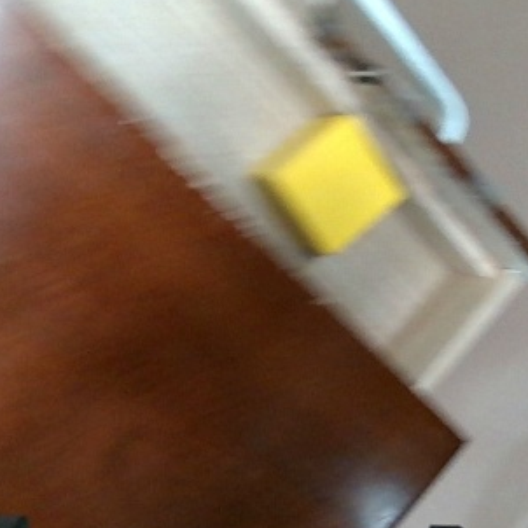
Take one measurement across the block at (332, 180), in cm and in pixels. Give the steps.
True size ≈ 6.1 cm
Edges: (286, 216), (376, 148)
Apparent size = √((376 − 286)² + (216 − 148)²) = 113 px
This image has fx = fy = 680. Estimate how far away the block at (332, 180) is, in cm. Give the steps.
Depth = focal length × true size / apparent size = 680 × 6.1 / 113 = 36.7 cm
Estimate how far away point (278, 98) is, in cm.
37.4
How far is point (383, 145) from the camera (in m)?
0.37
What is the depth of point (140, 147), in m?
0.25
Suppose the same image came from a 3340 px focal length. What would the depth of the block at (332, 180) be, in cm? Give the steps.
Depth = focal length × true size / apparent size = 3340 × 6.1 / 113 = 180.3 cm
